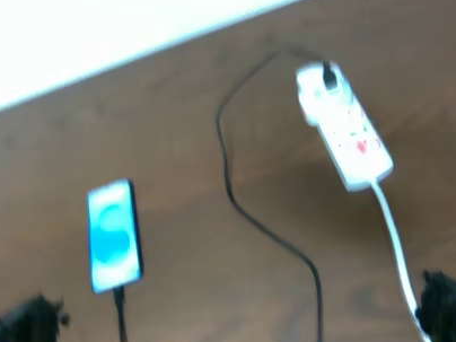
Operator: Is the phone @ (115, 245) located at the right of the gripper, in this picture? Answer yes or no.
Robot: No
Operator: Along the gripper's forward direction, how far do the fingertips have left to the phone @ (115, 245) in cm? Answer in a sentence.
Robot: The approach-axis offset between the TCP and the phone @ (115, 245) is 35.5 cm.
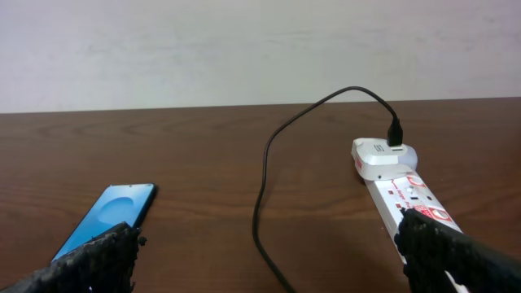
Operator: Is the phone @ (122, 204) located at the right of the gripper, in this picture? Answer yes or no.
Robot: No
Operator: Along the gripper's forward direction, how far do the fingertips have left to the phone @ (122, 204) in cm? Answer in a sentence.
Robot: The approach-axis offset between the TCP and the phone @ (122, 204) is 20.6 cm.
